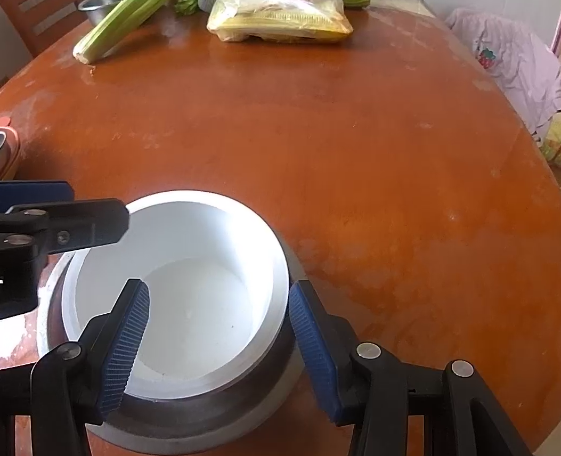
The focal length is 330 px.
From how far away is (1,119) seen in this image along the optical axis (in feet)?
0.848

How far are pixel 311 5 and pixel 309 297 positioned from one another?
472mm

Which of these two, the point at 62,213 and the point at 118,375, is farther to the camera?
the point at 62,213

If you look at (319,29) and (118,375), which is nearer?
(118,375)

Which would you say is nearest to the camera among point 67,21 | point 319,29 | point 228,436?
point 228,436

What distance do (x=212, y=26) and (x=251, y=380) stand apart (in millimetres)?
452

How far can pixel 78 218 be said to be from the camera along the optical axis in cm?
10.1

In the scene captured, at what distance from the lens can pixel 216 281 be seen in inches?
7.40

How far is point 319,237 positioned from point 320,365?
157 mm

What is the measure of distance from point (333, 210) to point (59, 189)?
0.191m

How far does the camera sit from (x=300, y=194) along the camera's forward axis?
26.1 cm

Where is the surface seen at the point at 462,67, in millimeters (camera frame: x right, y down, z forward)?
(320, -254, 447)

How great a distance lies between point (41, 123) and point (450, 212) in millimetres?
454

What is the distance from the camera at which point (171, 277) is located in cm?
18.8

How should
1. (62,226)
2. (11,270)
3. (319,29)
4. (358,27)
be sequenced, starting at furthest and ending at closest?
(358,27)
(319,29)
(62,226)
(11,270)

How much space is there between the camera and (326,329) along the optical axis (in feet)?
0.303

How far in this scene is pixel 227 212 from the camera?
159mm

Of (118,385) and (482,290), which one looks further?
(482,290)

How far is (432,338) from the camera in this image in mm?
196

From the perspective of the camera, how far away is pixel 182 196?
0.167m

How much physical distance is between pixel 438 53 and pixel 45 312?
24.94 inches

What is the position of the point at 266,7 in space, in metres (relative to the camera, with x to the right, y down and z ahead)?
(-0.008, -0.316, 0.398)

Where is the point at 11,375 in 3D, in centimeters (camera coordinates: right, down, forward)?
(-6.5, 4.0, 5.6)
